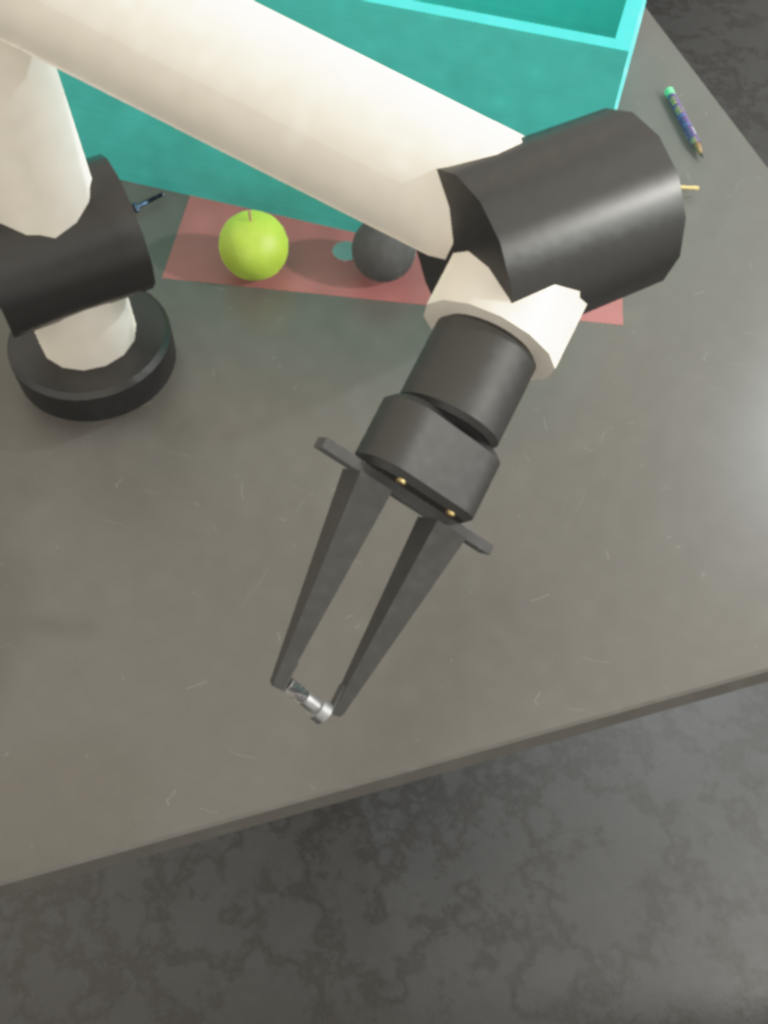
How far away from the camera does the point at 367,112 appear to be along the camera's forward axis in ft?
1.551

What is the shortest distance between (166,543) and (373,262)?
302mm

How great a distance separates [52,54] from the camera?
1.659 feet

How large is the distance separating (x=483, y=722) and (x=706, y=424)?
321 mm

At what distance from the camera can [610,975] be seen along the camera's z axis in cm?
116.1

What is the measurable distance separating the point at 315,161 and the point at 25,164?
21.9 cm

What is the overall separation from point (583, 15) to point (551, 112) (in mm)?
413

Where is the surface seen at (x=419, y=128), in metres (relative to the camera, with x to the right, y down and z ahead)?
(0.018, -0.194, 0.473)

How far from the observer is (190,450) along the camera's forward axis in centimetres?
74.0

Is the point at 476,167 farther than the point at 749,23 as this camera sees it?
No

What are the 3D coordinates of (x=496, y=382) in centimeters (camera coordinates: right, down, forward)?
(5.6, -6.5, 46.7)

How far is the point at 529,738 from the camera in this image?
2.051ft

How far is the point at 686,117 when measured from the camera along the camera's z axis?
37.98 inches

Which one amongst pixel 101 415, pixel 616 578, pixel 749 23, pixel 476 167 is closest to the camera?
pixel 476 167

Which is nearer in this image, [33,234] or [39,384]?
[33,234]

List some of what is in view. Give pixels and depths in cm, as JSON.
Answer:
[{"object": "ball", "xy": [381, 255], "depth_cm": 79.9}, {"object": "coin", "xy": [343, 251], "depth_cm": 85.9}]

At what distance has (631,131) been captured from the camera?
478mm

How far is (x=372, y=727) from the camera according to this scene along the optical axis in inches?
24.56
